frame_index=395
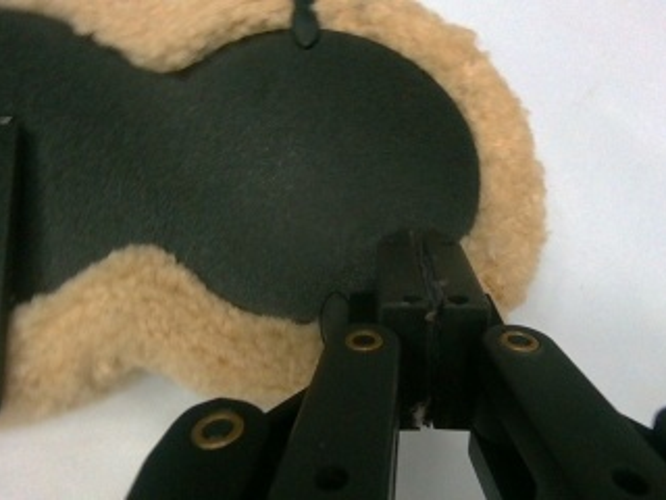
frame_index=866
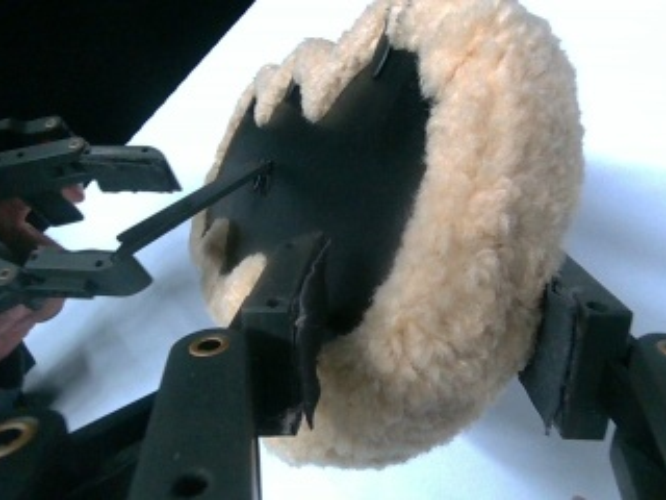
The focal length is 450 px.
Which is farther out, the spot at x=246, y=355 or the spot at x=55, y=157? the spot at x=55, y=157
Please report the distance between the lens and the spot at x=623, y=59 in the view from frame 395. 18.3 centimeters
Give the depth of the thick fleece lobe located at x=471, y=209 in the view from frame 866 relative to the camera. 7.8 centimeters
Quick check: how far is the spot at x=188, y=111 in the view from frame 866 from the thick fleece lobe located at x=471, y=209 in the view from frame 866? 45.0 centimeters
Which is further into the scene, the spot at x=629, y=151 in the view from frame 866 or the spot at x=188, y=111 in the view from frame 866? the spot at x=188, y=111 in the view from frame 866
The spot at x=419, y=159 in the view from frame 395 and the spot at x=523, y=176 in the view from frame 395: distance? 3.7 centimeters
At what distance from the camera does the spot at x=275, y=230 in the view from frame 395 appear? 11.6 centimeters
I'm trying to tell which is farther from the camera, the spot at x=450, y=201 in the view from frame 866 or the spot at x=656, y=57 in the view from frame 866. the spot at x=656, y=57 in the view from frame 866
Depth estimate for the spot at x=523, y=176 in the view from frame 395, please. 14.3 centimeters
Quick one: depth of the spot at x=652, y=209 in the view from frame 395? 15.4 centimeters
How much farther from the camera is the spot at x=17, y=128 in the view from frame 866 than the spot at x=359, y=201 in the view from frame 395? 10.7 centimeters
